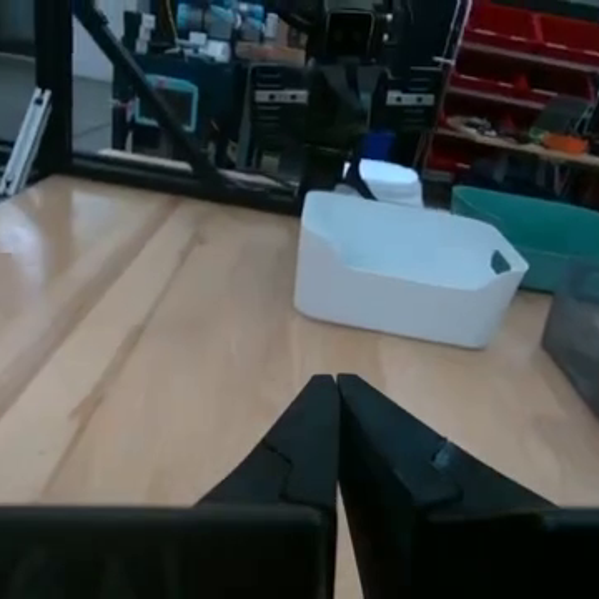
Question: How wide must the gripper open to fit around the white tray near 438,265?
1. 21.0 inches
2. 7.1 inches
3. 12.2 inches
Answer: 2. 7.1 inches

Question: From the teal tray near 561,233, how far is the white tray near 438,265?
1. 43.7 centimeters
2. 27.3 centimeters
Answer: 2. 27.3 centimeters

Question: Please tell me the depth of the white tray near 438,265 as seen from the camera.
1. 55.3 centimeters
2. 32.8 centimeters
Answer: 1. 55.3 centimeters

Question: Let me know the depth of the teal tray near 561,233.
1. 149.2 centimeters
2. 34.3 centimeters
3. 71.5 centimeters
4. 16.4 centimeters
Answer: 3. 71.5 centimeters

